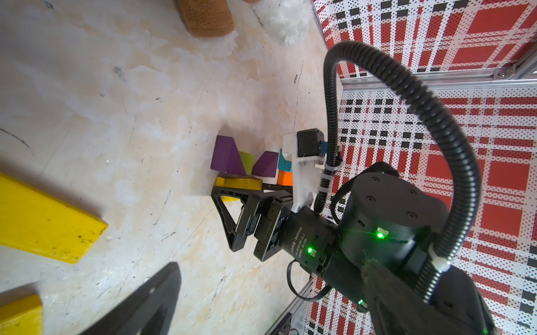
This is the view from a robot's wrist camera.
How far laterally do the gripper fingers have to travel to be aligned with the small purple block at [226, 163] in inches? Leave out the unit. Positive means right.

-2.1

Along the approach direction, how far is the small purple block at [226, 163] past the fingertips in inches? Leave out the unit.

5.6

